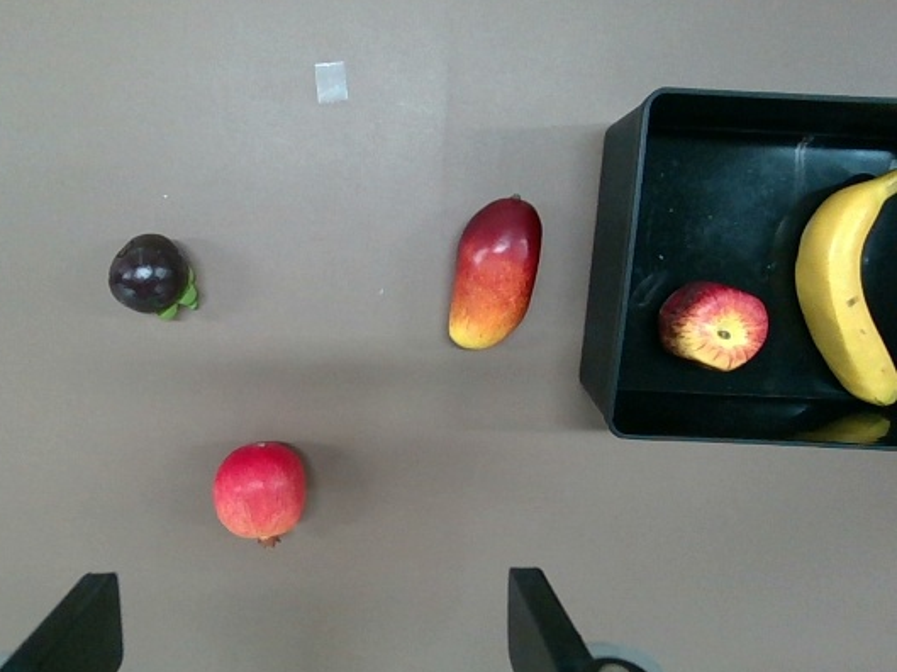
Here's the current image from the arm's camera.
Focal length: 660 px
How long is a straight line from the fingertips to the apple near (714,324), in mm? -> approx 435mm
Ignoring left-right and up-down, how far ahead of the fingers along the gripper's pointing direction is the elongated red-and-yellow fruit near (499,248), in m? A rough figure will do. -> Estimated 0.34m.
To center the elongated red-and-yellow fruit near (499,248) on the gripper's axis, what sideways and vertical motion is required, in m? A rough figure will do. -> Go 0.11m to the right and 0.10m up.
